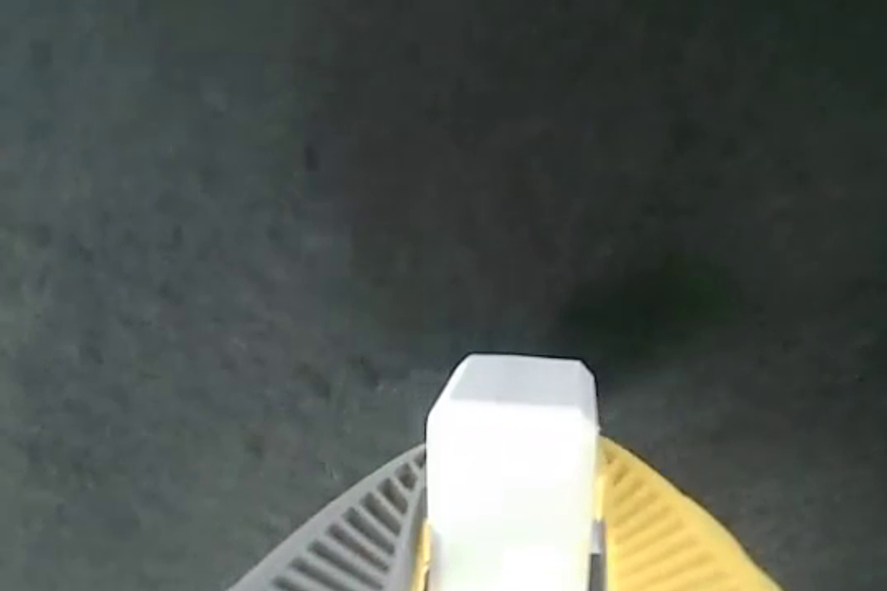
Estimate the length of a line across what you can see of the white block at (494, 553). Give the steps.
Physical span ≈ 2.3 cm
Edges: (431, 553), (590, 553)
Span in the image = 590 − 431 = 159 px
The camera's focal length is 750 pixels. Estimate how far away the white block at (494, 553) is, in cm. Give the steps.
Distance = focal length × physical span / span in the image = 750 × 2.3 / 159 = 10.8 cm
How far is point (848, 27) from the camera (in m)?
0.11
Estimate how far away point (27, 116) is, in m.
0.13
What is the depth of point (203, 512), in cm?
15.5
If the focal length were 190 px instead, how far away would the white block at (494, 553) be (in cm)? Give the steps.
Distance = focal length × physical span / span in the image = 190 × 2.3 / 159 = 2.7 cm
